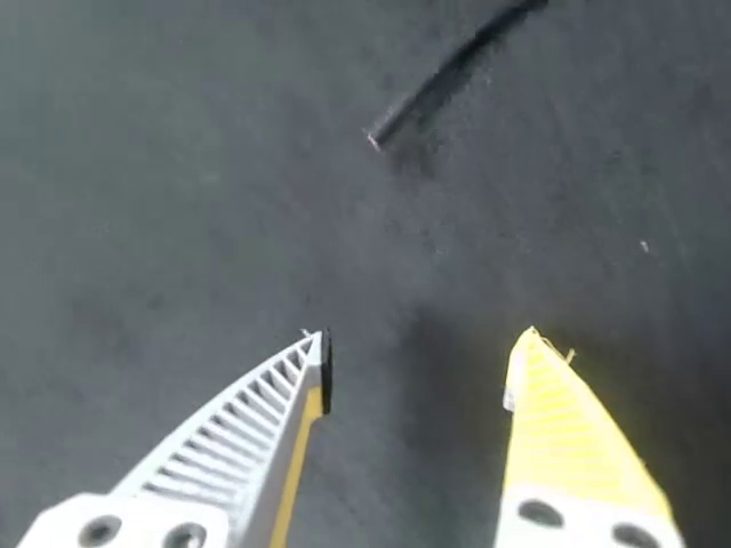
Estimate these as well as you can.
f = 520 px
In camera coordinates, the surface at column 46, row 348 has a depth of 19.8 cm.
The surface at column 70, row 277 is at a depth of 20.0 cm.
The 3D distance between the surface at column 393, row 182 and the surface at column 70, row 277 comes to 13.2 cm.
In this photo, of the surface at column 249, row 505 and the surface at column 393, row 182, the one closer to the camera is the surface at column 249, row 505.
